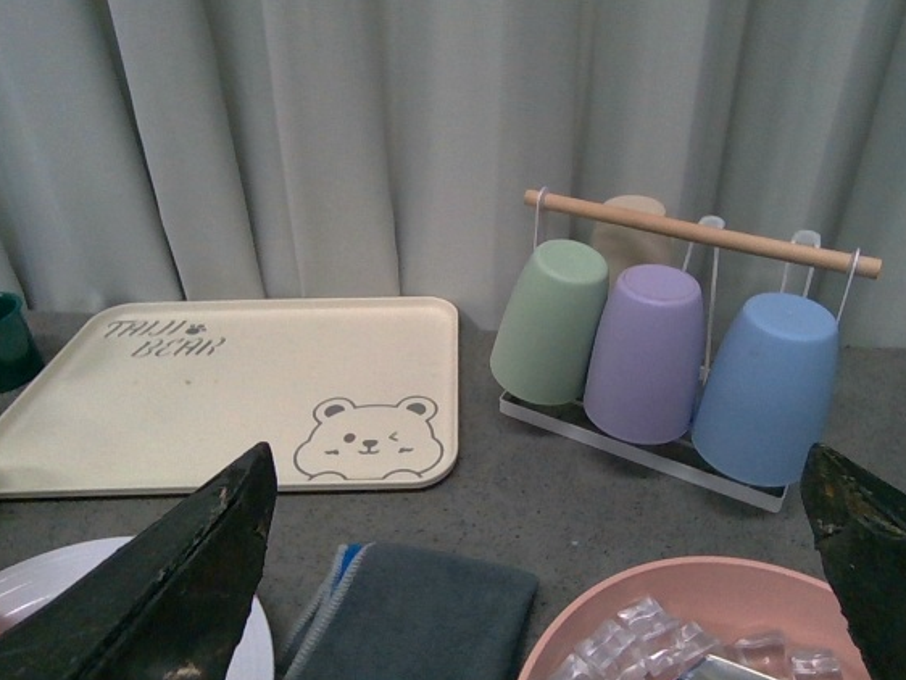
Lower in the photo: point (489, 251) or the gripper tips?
The gripper tips.
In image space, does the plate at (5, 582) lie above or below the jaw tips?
Below.
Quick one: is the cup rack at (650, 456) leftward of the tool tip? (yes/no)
No.
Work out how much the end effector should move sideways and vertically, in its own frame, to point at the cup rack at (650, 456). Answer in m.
0.125 m right; 0.266 m down.
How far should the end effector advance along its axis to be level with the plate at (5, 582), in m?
0.171 m.
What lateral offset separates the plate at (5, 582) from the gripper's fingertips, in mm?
287 mm left.
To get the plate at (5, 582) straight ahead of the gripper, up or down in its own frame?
Down.
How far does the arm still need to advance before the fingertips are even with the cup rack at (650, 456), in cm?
29.1 cm.
